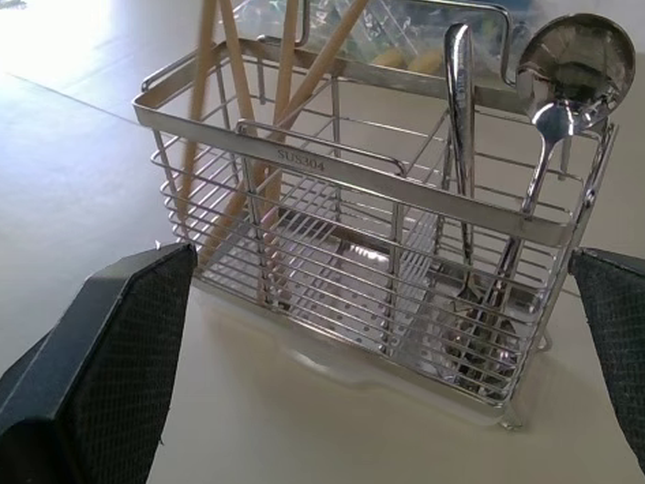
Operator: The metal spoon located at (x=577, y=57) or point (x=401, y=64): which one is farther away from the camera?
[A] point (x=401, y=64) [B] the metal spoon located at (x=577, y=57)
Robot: A
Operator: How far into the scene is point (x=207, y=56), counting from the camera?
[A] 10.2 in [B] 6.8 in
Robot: A
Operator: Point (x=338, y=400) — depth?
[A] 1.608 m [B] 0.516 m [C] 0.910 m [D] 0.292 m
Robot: D
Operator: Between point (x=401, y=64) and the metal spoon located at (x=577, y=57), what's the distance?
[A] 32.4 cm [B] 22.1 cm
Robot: A
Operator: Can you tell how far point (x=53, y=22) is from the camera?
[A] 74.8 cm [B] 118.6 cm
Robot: A
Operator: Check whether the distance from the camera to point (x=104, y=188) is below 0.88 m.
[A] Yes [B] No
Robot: A
